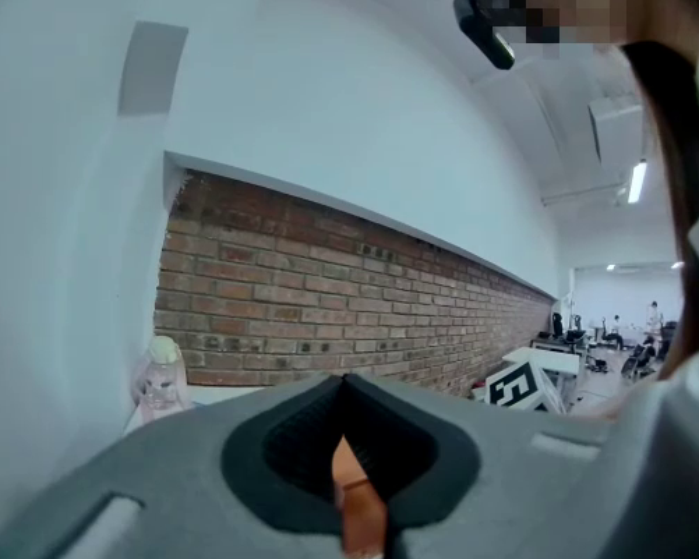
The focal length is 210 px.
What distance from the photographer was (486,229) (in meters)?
1.251

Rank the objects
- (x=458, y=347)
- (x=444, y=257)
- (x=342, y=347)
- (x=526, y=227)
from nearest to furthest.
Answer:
(x=342, y=347) < (x=444, y=257) < (x=458, y=347) < (x=526, y=227)

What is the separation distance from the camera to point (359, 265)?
882 millimetres

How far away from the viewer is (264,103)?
20.28 inches

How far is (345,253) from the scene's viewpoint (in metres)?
0.847

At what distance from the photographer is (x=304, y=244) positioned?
2.483 feet

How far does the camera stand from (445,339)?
4.012 feet

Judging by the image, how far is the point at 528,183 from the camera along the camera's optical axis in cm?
212.2

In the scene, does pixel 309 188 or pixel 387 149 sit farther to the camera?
pixel 387 149

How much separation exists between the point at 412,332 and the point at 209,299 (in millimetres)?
922

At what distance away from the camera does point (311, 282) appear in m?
0.772

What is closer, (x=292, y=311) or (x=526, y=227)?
(x=292, y=311)

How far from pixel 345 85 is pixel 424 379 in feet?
4.983

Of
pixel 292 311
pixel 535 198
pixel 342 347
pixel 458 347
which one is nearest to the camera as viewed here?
pixel 292 311

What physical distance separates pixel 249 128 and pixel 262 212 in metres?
0.273

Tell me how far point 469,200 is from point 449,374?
1123 mm

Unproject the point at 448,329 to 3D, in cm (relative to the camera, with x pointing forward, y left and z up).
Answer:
(123.6, -61.9, -31.5)

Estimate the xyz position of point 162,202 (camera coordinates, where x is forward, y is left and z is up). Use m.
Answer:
(0.469, 0.543, 0.223)

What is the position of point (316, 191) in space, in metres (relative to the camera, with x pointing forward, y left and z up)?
(0.630, 0.105, 0.278)

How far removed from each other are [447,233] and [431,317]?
0.468 metres

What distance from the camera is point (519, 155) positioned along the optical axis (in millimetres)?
2035

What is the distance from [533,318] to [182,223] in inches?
151.01

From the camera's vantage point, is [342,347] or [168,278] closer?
[168,278]
